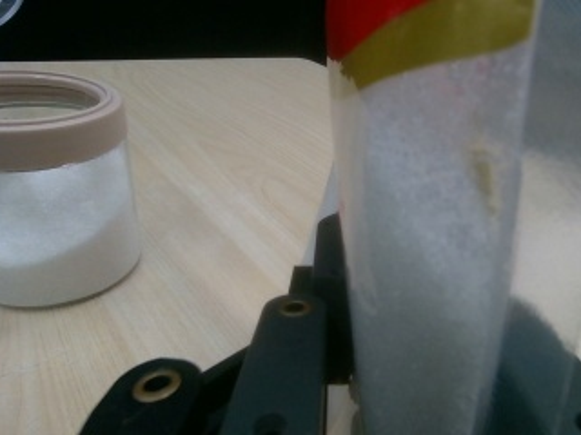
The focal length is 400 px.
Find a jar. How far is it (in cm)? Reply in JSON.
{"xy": [40, 191], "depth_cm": 15.8}
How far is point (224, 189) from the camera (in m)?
0.314
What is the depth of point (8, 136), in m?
0.140
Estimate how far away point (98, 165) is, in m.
0.172
